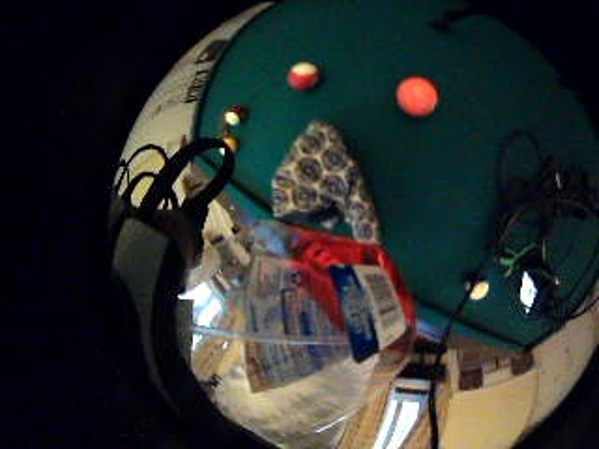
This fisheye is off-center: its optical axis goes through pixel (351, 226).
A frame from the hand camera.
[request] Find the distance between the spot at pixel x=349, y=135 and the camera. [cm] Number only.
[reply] 23.8
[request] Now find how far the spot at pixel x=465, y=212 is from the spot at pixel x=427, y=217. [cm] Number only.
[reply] 6.9
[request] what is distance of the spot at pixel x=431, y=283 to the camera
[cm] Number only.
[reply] 30.1
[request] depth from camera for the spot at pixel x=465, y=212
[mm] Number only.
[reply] 212
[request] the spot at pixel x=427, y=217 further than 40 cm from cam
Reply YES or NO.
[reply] NO
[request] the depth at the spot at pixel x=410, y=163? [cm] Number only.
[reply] 22.1
